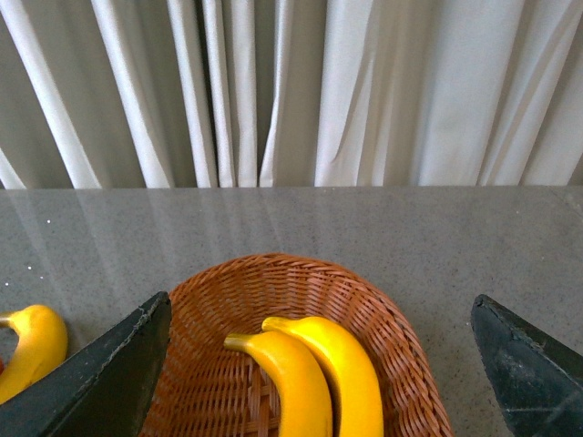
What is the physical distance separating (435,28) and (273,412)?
0.514 meters

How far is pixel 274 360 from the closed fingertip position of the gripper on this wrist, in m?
0.210

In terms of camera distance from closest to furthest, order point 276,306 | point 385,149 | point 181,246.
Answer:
1. point 276,306
2. point 181,246
3. point 385,149

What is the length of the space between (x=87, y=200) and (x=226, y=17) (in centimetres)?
36.6

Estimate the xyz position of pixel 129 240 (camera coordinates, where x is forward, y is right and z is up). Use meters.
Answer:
(0.507, -0.227, -0.025)

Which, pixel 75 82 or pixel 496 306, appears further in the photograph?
pixel 75 82

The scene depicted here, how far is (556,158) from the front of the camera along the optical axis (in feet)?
1.926

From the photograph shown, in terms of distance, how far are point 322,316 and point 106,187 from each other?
19.33 inches

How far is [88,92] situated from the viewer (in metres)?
0.577

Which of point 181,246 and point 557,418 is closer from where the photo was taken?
point 557,418

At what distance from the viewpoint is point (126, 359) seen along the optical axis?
75 millimetres

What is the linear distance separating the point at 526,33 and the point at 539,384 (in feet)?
1.820

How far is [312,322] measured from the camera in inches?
12.60

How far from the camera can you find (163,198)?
0.601 metres

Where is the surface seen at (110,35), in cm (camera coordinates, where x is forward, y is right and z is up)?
(49.7, -25.0, 25.9)

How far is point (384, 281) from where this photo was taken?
1.411 feet

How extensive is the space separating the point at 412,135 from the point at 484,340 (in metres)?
0.549

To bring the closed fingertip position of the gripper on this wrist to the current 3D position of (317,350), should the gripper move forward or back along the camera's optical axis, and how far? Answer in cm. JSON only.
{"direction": "forward", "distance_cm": 19.8}

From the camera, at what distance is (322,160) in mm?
595

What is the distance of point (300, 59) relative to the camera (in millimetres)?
523

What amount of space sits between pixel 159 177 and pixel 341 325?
0.433 m

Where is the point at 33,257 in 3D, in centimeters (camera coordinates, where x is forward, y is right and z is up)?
(47.8, -34.4, -4.6)

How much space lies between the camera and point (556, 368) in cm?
7.2

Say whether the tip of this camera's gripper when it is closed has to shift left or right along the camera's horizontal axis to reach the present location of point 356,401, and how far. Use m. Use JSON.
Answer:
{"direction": "right", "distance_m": 0.038}

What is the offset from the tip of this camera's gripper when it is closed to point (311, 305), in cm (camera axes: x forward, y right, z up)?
(26.4, 1.2, -6.1)

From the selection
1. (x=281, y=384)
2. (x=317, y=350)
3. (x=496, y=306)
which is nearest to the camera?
(x=496, y=306)

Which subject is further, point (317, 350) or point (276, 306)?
point (276, 306)
